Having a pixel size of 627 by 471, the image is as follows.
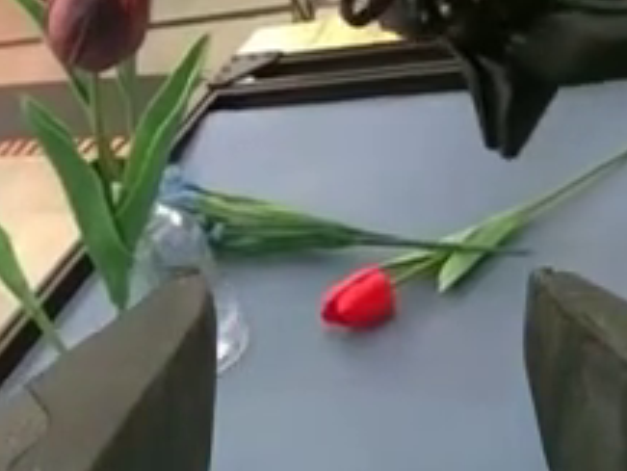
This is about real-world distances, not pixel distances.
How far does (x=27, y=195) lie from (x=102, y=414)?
2.846m

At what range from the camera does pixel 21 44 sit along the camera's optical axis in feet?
12.735

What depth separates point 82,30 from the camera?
11.42 inches

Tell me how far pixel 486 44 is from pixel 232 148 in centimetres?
36.0

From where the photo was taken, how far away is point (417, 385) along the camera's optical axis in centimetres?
53.9

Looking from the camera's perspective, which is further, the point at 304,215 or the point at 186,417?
the point at 304,215

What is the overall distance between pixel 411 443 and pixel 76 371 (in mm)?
446

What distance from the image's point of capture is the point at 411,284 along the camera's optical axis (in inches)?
24.01

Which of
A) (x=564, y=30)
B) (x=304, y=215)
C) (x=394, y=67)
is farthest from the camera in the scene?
(x=394, y=67)

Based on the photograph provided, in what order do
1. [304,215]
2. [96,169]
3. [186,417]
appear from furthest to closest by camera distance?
1. [304,215]
2. [96,169]
3. [186,417]

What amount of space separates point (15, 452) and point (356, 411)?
1.577 feet

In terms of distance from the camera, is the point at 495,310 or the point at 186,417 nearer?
the point at 186,417

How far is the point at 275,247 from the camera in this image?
68.2 cm

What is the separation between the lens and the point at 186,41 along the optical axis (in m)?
3.392

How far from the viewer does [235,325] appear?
2.002 ft

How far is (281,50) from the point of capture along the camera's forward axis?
95.6cm

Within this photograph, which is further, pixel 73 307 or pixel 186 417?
pixel 73 307

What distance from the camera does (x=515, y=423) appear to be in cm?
49.7

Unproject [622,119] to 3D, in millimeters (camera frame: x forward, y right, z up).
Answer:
(684, 226, 85)

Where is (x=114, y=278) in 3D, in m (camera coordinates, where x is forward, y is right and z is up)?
(0.366, -0.078, -0.016)

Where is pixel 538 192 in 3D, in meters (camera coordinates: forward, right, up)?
(0.644, 0.154, 0.030)

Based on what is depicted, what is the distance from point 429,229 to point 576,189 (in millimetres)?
102
